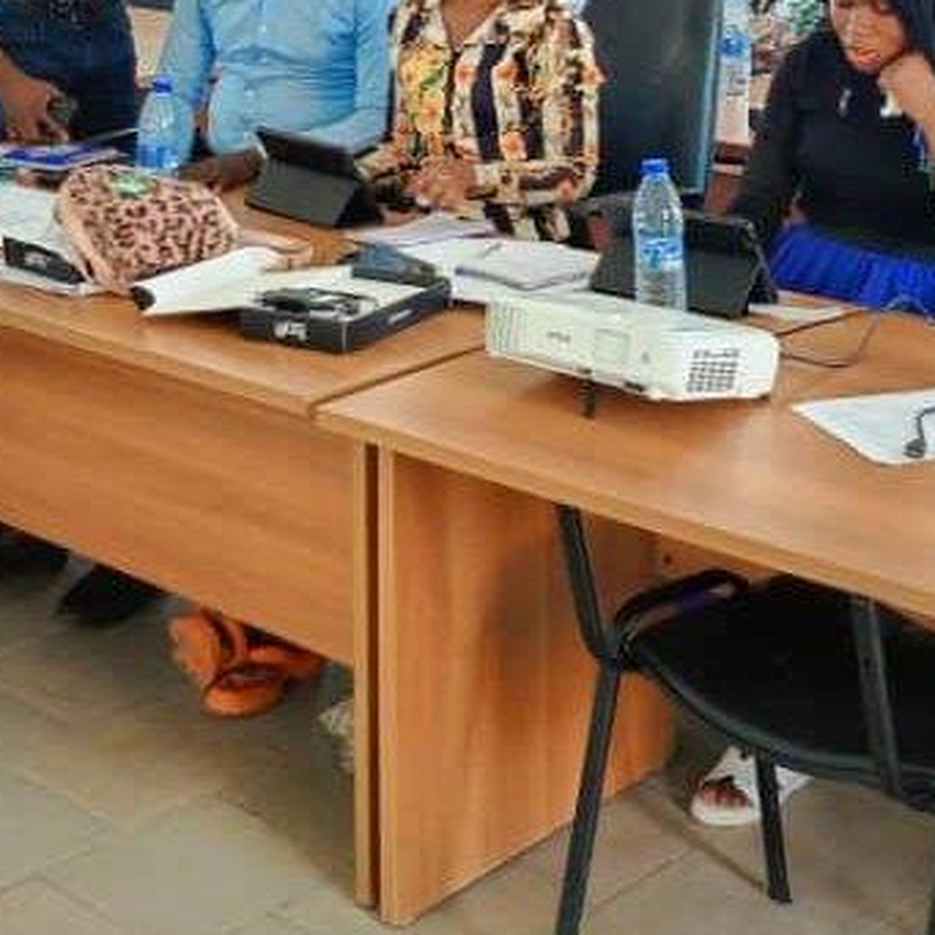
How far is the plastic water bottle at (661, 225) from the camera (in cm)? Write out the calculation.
Endpoints: (655, 158), (660, 307)
Physical span ≈ 19.8 cm
Apparent span = √((660 − 655)² + (307 − 158)²) = 149 px
Focal length ≈ 2000 px
Distance from the camera = focal length × physical span / apparent span = 2000 × 19.8 / 149 = 265.8 cm
